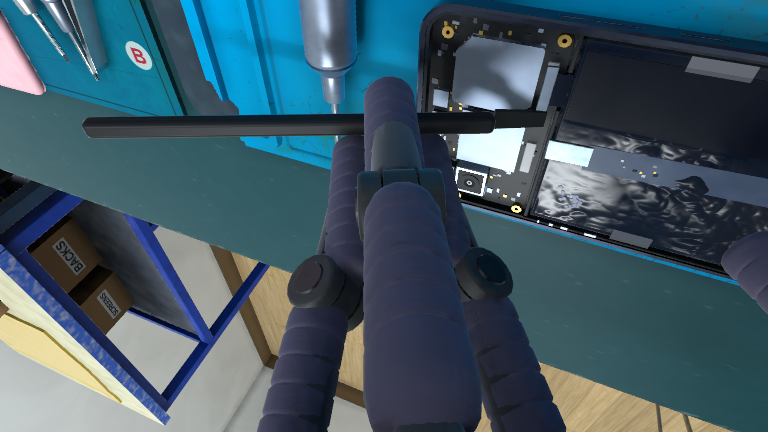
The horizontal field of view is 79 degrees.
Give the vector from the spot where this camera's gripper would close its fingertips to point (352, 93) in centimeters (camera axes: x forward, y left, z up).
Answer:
(3.5, 1.3, 2.7)

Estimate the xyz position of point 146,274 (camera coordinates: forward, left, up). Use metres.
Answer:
(0.995, 0.510, -0.126)

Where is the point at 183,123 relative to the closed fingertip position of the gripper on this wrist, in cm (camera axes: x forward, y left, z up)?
(0.3, 6.0, 1.0)

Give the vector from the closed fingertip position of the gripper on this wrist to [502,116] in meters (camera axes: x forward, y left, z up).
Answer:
(0.005, -0.032, 0.012)

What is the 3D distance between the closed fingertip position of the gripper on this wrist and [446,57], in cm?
3.5

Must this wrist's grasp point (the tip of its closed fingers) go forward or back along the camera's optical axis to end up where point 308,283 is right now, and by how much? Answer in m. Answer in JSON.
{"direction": "back", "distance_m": 0.026}

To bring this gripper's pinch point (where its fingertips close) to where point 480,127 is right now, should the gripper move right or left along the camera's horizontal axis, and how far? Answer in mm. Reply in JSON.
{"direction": "right", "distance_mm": 26}

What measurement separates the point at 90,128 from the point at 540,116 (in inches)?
5.12

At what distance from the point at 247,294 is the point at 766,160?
1.245 metres

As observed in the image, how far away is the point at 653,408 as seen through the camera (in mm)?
1597

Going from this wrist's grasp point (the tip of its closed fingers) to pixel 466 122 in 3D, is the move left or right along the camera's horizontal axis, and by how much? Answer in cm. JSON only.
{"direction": "right", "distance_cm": 2.1}

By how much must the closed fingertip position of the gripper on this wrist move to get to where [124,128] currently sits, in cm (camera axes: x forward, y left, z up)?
(0.3, 7.7, 0.8)

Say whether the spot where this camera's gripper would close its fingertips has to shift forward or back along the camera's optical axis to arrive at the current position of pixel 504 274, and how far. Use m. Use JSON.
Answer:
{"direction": "back", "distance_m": 0.024}

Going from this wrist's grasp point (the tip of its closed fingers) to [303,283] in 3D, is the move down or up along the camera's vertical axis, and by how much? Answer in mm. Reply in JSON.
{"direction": "down", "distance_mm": 32}

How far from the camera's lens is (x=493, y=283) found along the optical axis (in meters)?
0.103

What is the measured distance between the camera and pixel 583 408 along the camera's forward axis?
1.781m

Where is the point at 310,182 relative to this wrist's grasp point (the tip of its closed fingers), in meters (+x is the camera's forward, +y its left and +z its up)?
(0.088, 0.037, -0.001)

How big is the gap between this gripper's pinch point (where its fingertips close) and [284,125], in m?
0.032

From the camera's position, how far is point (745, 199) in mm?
129
